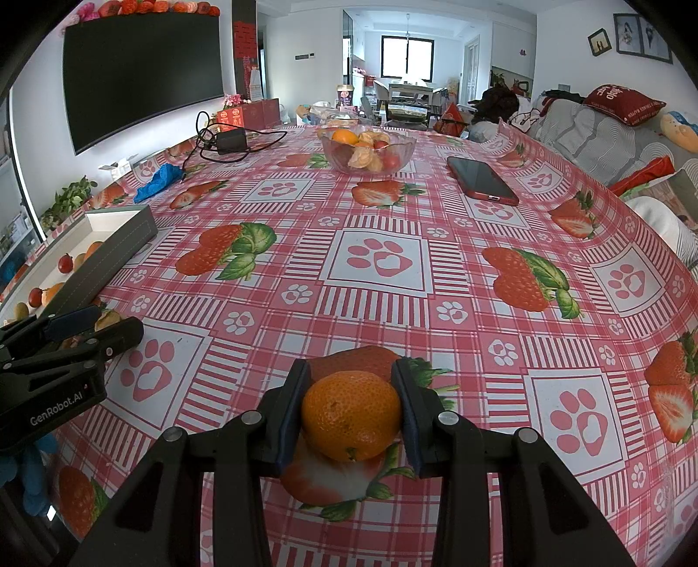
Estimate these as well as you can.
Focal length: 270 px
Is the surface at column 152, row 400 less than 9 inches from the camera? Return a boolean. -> True
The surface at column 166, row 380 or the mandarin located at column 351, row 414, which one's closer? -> The mandarin located at column 351, row 414
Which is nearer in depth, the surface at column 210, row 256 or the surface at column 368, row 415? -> The surface at column 368, row 415
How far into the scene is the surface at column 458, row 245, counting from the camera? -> About 8.2 inches
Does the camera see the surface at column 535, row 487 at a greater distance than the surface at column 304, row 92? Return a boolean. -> False
